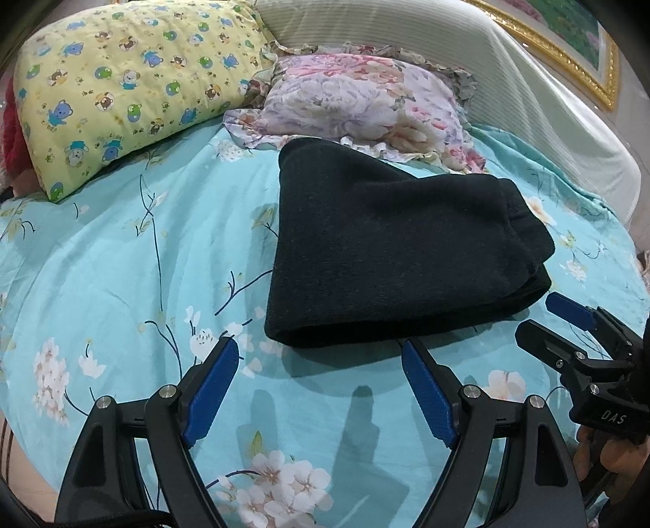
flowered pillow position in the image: (358, 98)
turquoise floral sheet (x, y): (122, 260)
